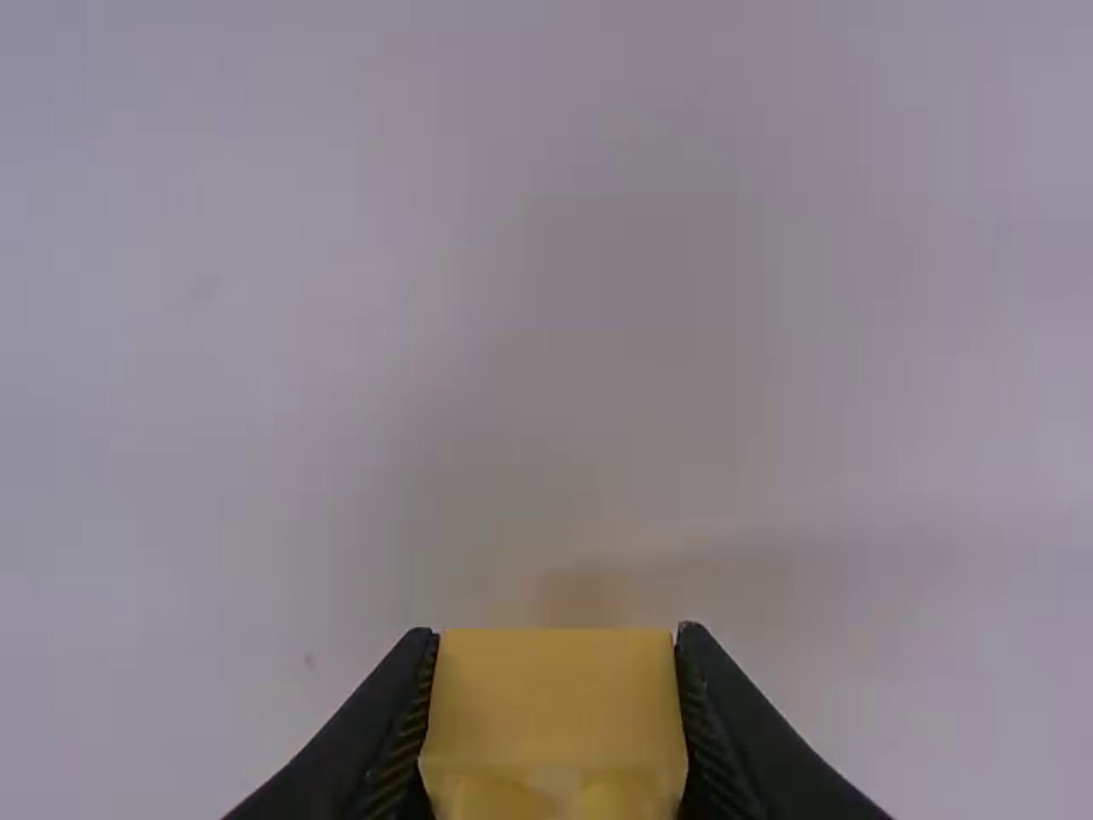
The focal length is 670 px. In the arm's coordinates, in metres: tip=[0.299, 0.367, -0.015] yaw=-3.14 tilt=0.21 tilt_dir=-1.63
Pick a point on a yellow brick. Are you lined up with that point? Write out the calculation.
Yellow brick: at (552, 699)
Where the gripper would land: (553, 663)
Error right in the image ≈ 0.000 m
Error up in the image ≈ 0.003 m
Image right, in the arm's axes = (cos(yaw), sin(yaw)) = (cos(-3.14), sin(-3.14)) = (-1.000, -0.002)
Image up, in the arm's axes = (-sin(yaw), cos(yaw)) = (0.002, -1.000)
Move = error right × image right + error up × image up = 0.000 × (-1.000, -0.002) + 0.003 × (0.002, -1.000) = (0.000, -0.003) m
Goal = tip + move = (0.299, 0.367) + (0.000, -0.003) = (0.299, 0.364) m
Length of the move = √(0.000² + (-0.003)²) = 0.003 m
Lined up (within 0.02 m)? 0.003 < 0.02, so yes
